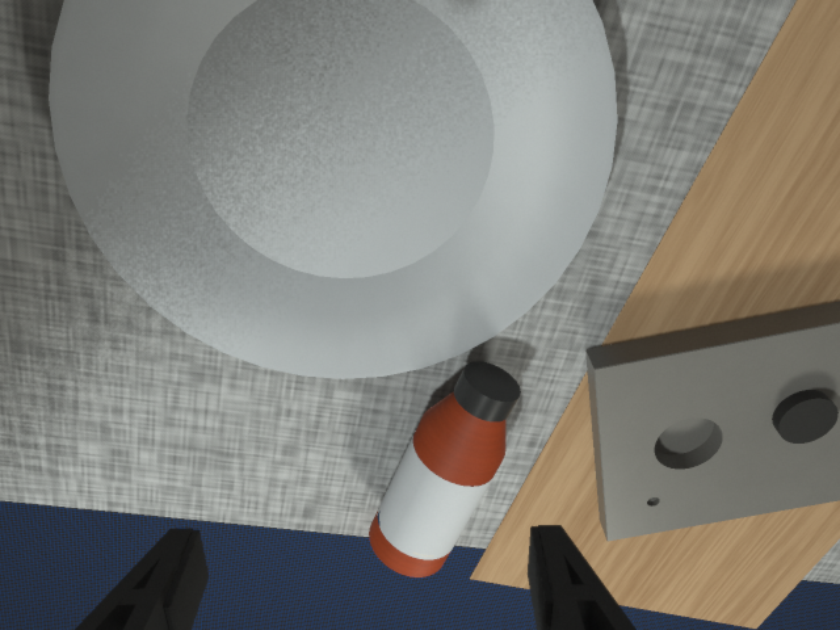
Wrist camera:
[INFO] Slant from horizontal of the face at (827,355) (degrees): 0
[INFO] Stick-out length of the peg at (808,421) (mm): 7
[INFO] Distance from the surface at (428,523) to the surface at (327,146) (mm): 193
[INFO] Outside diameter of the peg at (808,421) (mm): 31
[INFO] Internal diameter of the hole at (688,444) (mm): 37
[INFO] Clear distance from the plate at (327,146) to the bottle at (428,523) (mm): 8
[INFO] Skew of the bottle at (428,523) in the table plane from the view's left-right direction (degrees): 70
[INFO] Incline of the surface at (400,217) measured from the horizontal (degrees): 0
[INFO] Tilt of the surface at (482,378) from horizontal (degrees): 90
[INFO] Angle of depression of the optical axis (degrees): 58
